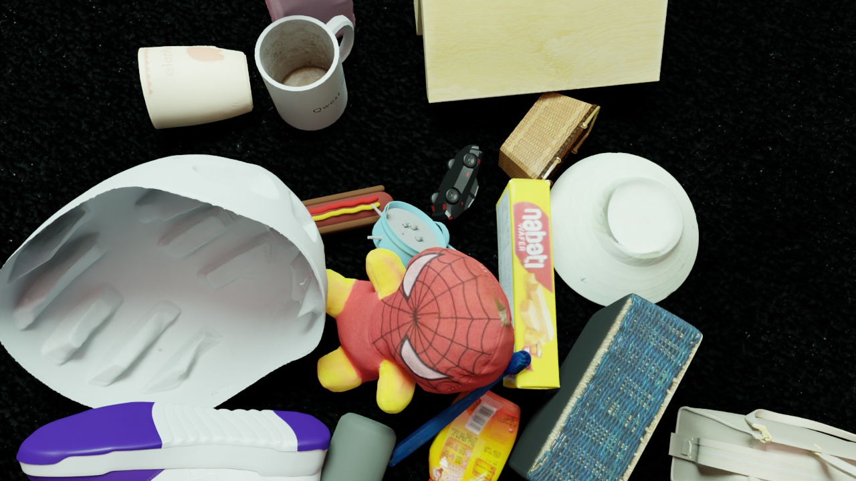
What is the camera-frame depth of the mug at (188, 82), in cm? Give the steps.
Opposite edges: (141, 87), (250, 87)
Real span across the view ≈ 11.9 cm
Span in pixels = 250 - 141 = 109 px
Focal length ≈ 610 px
Depth = focal length × real span / span in pixels = 610 × 11.9 / 109 = 66.6 cm
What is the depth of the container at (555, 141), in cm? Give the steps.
Opposite edges: (574, 98), (511, 178)
Real span across the view ≈ 11.1 cm
Span in pixels = √((574 - 511)² + (178 - 98)²) = 102 px
Depth = focal length × real span / span in pixels = 610 × 11.1 / 102 = 66.4 cm
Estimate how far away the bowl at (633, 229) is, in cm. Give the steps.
Opposite edges: (606, 153), (606, 305)
Real span across the view ≈ 16.1 cm
Span in pixels = 305 - 153 = 152 px
Depth = focal length × real span / span in pixels = 610 × 16.1 / 152 = 64.6 cm
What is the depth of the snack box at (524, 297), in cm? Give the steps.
Opposite edges: (522, 179), (531, 389)
Real span across the view ≈ 21.2 cm
Span in pixels = √((531 - 522)² + (389 - 179)²) = 210 px
Depth = focal length × real span / span in pixels = 610 × 21.2 / 210 = 61.6 cm
